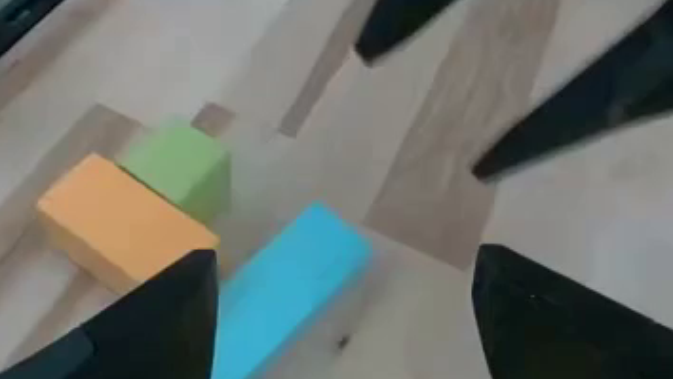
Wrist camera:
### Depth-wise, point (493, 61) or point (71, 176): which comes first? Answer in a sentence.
That's point (71, 176).

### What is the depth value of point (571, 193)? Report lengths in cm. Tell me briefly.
Roughly 28.3 cm from the viewpoint.

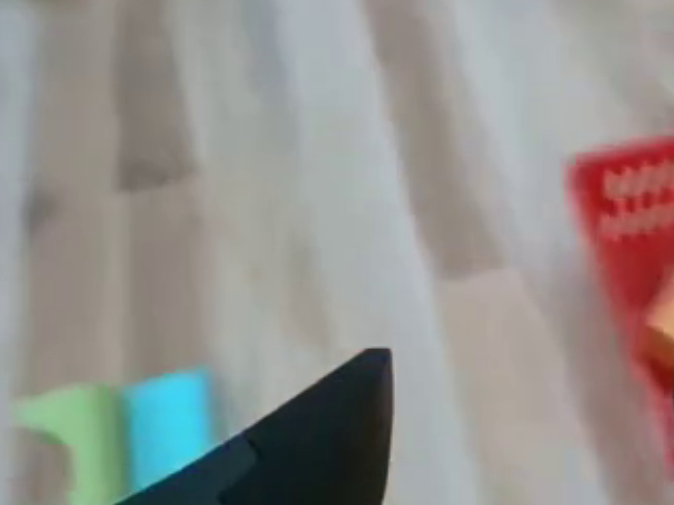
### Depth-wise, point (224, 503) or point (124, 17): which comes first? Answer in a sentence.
That's point (224, 503).

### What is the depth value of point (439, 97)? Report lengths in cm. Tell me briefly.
Roughly 32.3 cm from the viewpoint.

